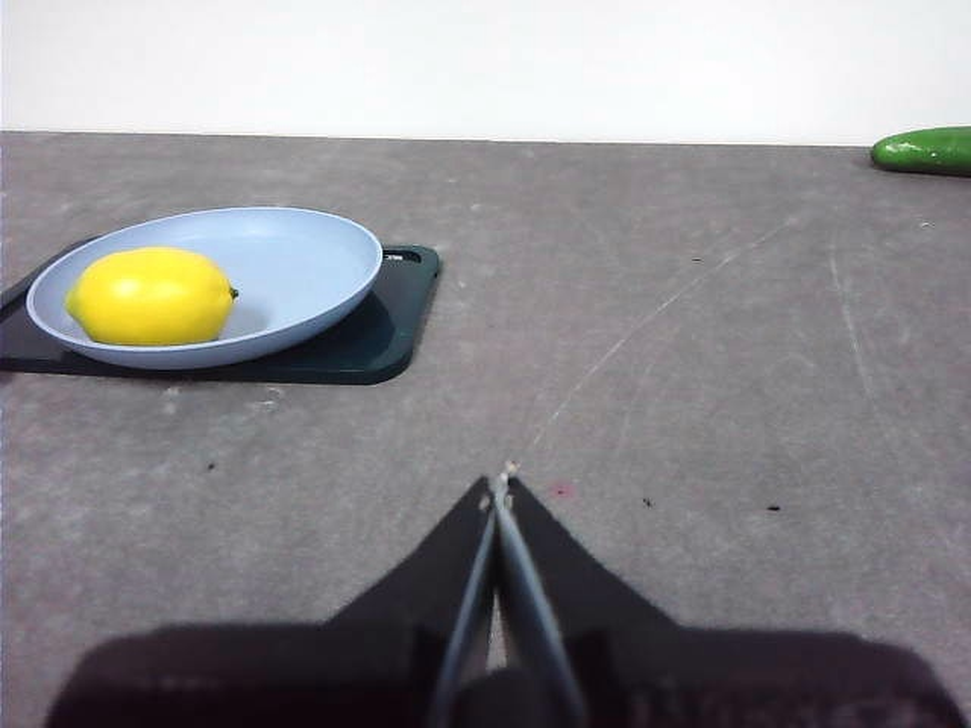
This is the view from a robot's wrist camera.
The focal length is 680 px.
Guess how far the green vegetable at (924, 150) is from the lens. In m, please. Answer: 0.619 m
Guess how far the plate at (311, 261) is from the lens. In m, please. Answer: 0.459 m
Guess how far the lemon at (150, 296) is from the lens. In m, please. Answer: 0.338 m
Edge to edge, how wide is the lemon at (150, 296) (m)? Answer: 0.051 m
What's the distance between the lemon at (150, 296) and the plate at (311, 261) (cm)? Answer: 13.4 cm
